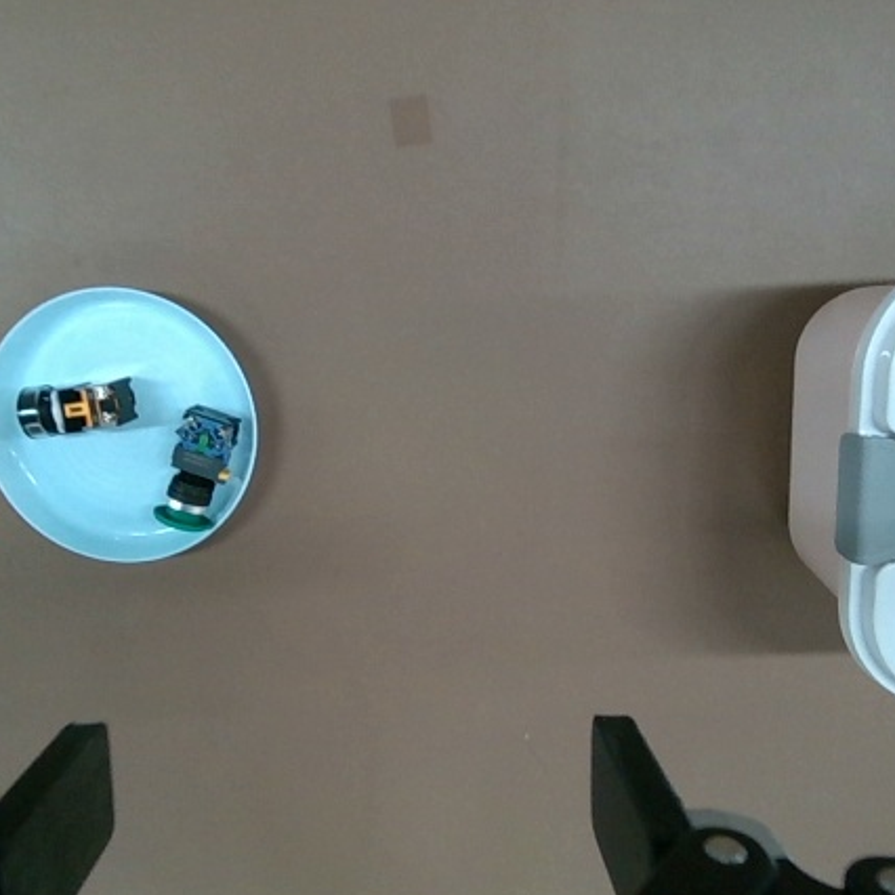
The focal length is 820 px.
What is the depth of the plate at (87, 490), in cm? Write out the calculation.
True size: about 18.3 cm
Edge pixels: (117, 288), (117, 559)
Size in the image = 559 - 288 = 271 px
Depth = focal length * true size / size in the image = 820 * 18.3 / 271 = 55.4 cm
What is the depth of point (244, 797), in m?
0.606
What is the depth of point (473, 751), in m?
0.593
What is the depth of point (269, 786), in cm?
60.3
